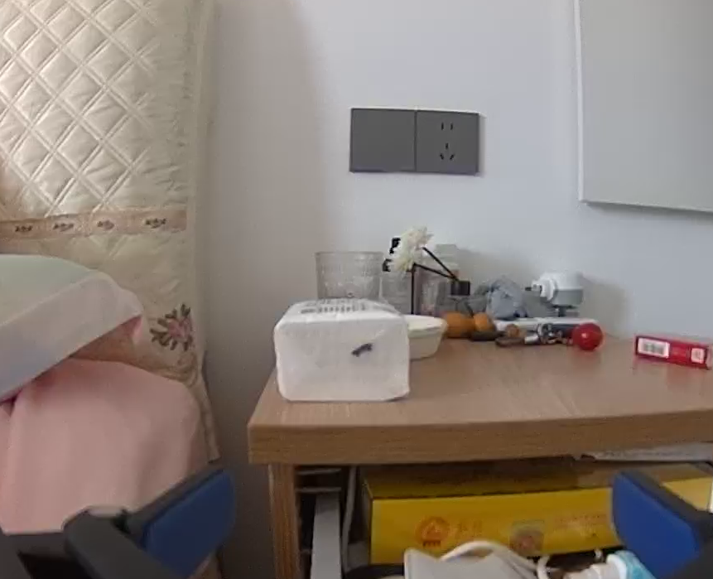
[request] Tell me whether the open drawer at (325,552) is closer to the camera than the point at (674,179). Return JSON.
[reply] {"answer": true}
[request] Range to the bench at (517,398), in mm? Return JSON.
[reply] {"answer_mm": 417}
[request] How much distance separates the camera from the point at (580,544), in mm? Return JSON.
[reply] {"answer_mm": 395}
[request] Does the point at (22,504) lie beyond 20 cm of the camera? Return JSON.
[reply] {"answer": true}
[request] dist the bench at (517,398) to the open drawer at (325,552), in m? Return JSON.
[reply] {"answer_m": 0.172}
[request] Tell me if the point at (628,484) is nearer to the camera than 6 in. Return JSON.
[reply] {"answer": true}
